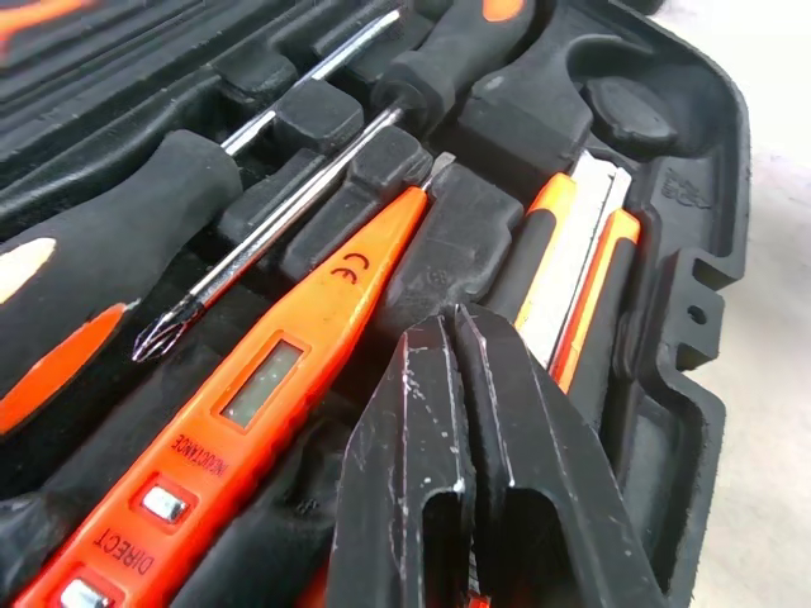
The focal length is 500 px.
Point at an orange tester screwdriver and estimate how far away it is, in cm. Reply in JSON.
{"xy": [254, 407], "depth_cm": 8.2}
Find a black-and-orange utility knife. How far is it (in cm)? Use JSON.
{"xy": [578, 274], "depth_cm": 12.0}
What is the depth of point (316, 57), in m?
0.136
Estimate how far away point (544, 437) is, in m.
0.060
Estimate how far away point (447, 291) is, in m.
0.102
